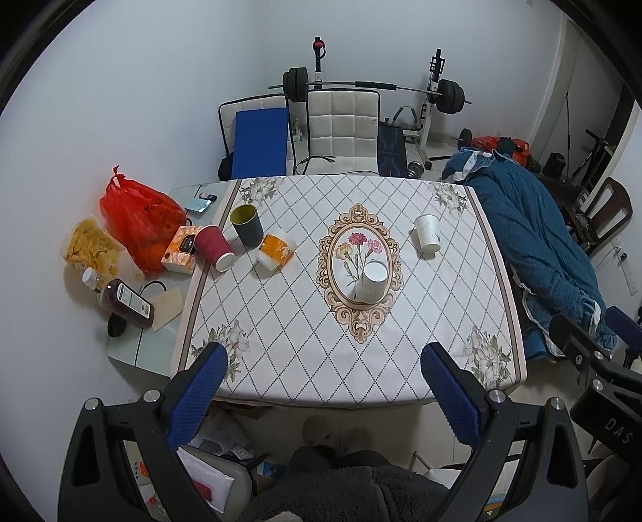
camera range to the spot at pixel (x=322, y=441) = 972 mm
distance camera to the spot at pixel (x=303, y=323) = 555 mm
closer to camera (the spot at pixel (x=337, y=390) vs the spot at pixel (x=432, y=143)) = the spot at pixel (x=337, y=390)
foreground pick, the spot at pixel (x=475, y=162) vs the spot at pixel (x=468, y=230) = the spot at pixel (x=468, y=230)
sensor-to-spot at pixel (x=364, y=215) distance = 716 mm
